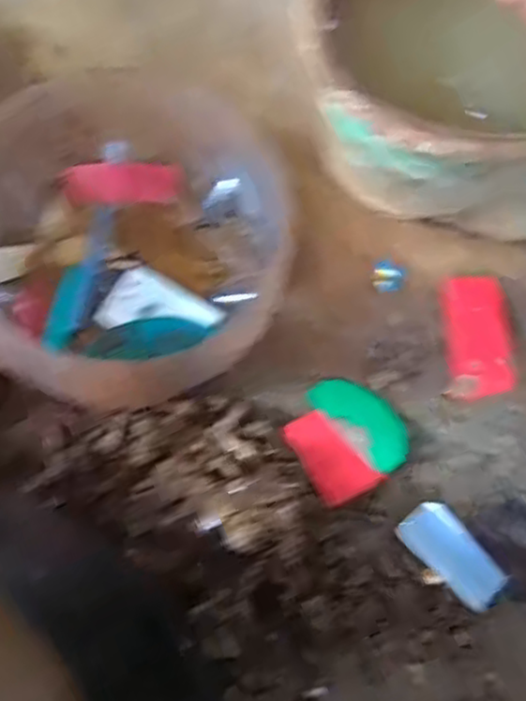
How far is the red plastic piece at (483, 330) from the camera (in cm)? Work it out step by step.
Edge pixels: (470, 275), (480, 398)
Actual size ≈ 10.4 cm
Apparent size = √((480 − 470)² + (398 − 275)²) = 123 px
Focal length ≈ 710 px
Distance from the camera = focal length × actual size / apparent size = 710 × 10.4 / 123 = 60.0 cm
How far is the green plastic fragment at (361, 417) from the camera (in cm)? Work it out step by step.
Edge pixels: (320, 381), (404, 462)
Actual size ≈ 9.3 cm
Apparent size = √((404 − 320)² + (462 − 381)²) = 117 px
Distance from the camera = focal length × actual size / apparent size = 710 × 9.3 / 117 = 56.4 cm
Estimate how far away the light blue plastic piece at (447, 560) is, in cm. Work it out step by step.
Edge pixels: (410, 512), (496, 598)
Actual size ≈ 8.8 cm
Apparent size = √((496 − 410)² + (598 − 512)²) = 122 px
Distance from the camera = focal length × actual size / apparent size = 710 × 8.8 / 122 = 51.2 cm
